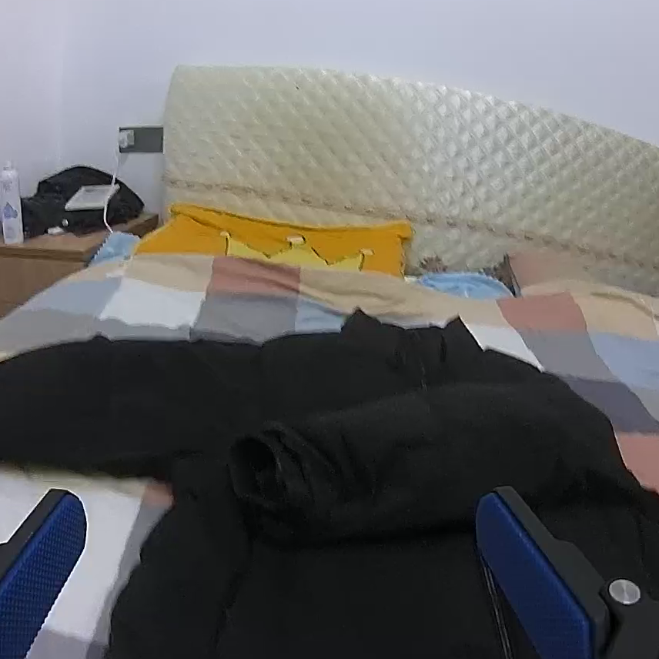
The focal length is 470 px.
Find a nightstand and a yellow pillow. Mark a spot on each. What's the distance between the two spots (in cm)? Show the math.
Nightstand: pixel (18, 272), depth: about 107.7 cm
Yellow pillow: pixel (193, 231), depth: about 104.2 cm
Offset in the image plane: about 49.3 cm
Depth offset = 107.7 - 104.2 = 3.5 cm
Total distance = sqrt(offset in the image plane^2 + depth offset^2) = sqrt(49.3^2 + 3.5^2) = 49.4 cm
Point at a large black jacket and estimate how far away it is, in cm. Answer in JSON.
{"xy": [309, 641], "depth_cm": 26.6}
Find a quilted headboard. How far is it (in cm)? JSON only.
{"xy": [488, 175], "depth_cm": 103.6}
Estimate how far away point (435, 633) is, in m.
0.26
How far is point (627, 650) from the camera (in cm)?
4.5
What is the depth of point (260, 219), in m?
1.16
